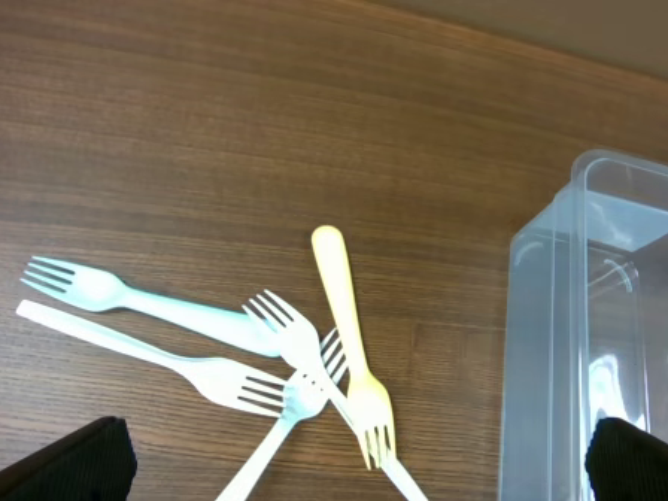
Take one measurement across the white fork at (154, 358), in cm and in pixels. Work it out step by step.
Physical size ≈ 16.3 cm
Opposite edges: (17, 313), (280, 400)
Apparent size = √((280 − 17)² + (400 − 313)²) = 277 px
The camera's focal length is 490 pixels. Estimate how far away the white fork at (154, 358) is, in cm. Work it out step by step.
Distance from the camera = focal length × physical size ÷ apparent size = 490 × 16.3 ÷ 277 = 28.8 cm
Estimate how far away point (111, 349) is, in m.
0.286
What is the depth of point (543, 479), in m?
0.258
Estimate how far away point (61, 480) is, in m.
0.074
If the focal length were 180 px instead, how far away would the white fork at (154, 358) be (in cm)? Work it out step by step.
Distance from the camera = focal length × physical size ÷ apparent size = 180 × 16.3 ÷ 277 = 10.6 cm
